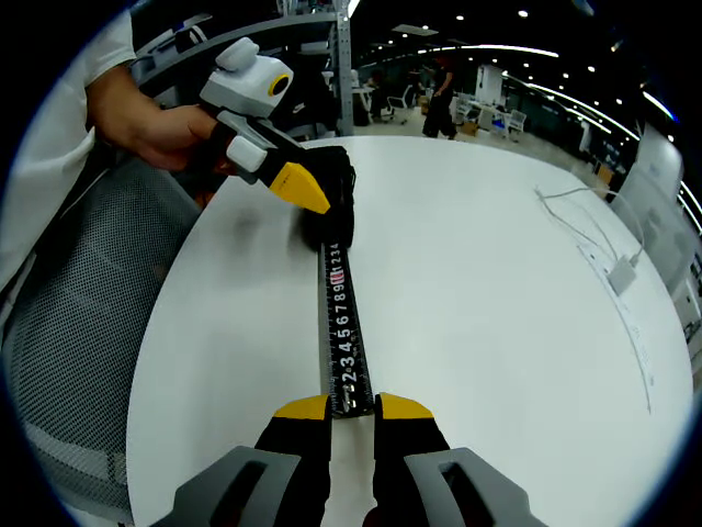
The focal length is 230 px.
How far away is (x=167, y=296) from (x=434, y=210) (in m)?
0.32

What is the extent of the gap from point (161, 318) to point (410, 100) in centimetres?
432.8

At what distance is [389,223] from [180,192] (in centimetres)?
31.7

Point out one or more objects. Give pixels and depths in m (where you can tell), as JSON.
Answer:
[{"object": "black tape measure case", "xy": [331, 198], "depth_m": 0.198}, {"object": "mesh chair", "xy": [77, 363]}]

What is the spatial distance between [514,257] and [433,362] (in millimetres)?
167

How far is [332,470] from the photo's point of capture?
10.3 centimetres

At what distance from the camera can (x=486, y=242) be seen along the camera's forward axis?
0.23m

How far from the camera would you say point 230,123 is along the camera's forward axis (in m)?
0.14

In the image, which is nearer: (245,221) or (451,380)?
(451,380)

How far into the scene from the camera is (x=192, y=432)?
10.8cm

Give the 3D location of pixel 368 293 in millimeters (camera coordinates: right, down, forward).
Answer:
(11, 12, 188)

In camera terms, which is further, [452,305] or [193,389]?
[452,305]

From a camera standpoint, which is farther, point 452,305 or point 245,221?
point 245,221

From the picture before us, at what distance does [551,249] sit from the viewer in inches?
9.04

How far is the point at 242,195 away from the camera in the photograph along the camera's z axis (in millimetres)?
306

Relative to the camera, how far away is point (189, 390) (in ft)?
0.42

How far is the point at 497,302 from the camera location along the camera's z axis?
0.590 ft

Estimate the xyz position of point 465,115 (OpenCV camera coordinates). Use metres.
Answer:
(1.820, -2.654, 2.772)
